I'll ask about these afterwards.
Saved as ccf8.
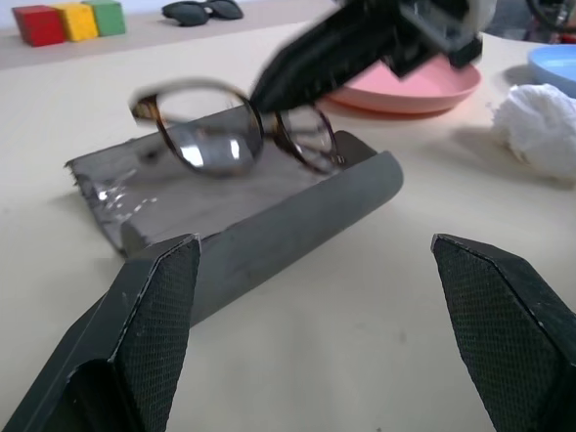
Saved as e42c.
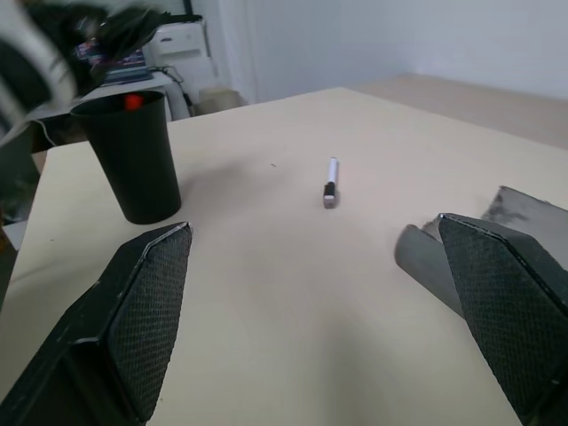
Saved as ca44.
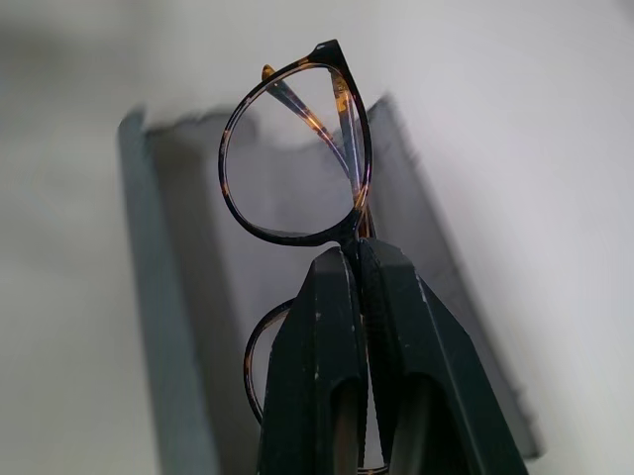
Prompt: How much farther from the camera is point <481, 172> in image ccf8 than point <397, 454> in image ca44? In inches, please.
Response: 8.4

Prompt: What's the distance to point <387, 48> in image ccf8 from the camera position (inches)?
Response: 7.4

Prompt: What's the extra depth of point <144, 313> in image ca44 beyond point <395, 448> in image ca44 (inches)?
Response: 3.2

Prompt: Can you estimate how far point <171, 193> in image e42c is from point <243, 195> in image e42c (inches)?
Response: 3.0

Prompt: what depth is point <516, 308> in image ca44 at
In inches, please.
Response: 7.3

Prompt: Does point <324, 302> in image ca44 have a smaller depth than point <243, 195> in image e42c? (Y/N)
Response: Y

